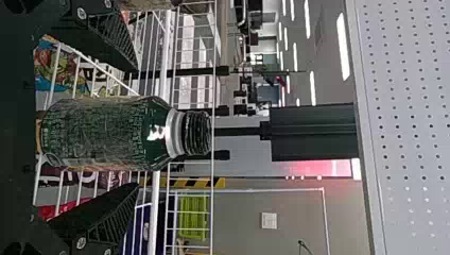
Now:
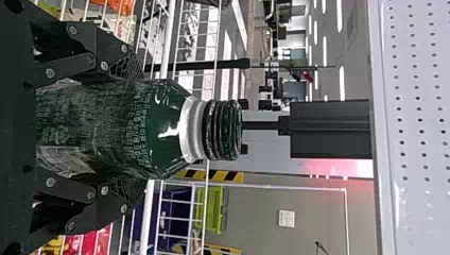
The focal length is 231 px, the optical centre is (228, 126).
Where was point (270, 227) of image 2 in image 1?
[253, 230]
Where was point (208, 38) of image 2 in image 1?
[183, 43]
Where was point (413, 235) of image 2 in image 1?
[398, 227]
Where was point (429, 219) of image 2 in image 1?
[409, 212]
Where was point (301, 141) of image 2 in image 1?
[281, 145]
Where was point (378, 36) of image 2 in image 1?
[359, 53]
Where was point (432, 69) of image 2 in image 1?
[404, 82]
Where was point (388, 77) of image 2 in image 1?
[370, 89]
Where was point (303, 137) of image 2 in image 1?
[282, 141]
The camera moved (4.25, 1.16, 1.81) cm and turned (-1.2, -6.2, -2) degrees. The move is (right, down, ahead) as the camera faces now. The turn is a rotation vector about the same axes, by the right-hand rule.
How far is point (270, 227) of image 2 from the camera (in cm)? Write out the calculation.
In image 1: (253, 230)
Lens distortion: small
With the camera's turn undone = (253, 230) rotated by (1.2, 6.2, 2) degrees = (275, 227)
Parallax in x = 275 − 270 = 5 px, too small to triangulate
Estimated depth ≈ 185.7 cm
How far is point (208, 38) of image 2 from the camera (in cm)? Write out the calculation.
In image 1: (183, 43)
Lens distortion: small
With the camera's turn undone = (183, 43) rotated by (1.2, 6.2, 2) degrees = (211, 38)
Parallax in x = 211 − 208 = 3 px, too small to triangulate
Estimated depth ≈ 318.2 cm
